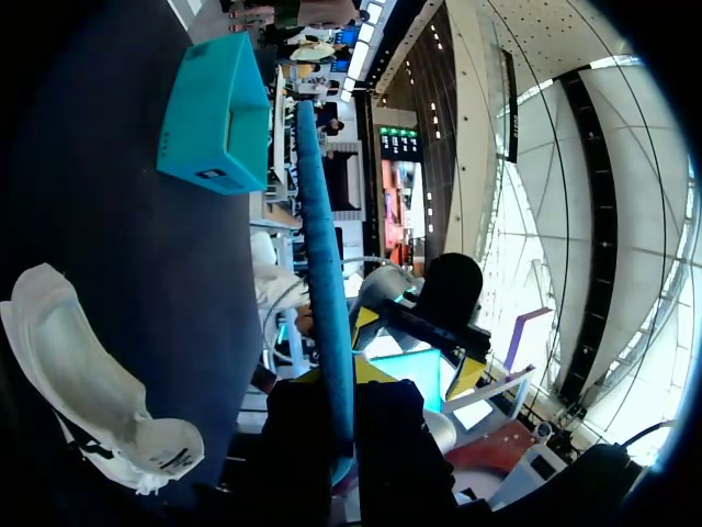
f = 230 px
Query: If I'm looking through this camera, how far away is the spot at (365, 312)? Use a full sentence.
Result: From the viewpoint of this photo, the spot at (365, 312) is 8.3 inches away.
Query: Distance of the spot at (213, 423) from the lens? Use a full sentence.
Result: The depth of the spot at (213, 423) is 15.0 inches.
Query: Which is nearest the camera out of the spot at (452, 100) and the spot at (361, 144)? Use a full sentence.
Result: Weighing the spot at (452, 100) against the spot at (361, 144) for camera distance, the nearer is the spot at (452, 100).
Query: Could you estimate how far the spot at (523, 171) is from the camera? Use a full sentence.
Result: The spot at (523, 171) lies at roughly 161.2 inches from the camera.
